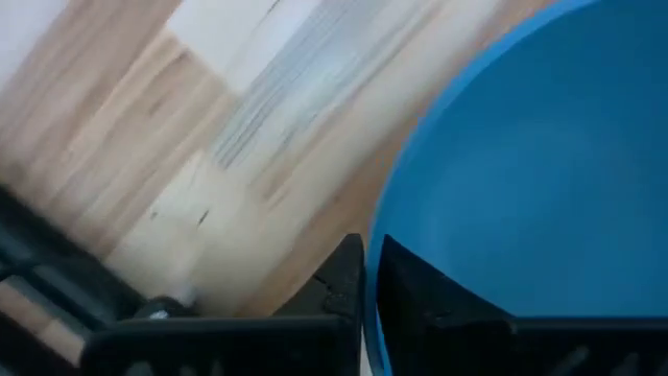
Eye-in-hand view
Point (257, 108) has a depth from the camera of 150 mm.
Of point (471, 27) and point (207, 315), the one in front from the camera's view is point (471, 27).
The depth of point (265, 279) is 165 mm.
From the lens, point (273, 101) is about 150 mm away.
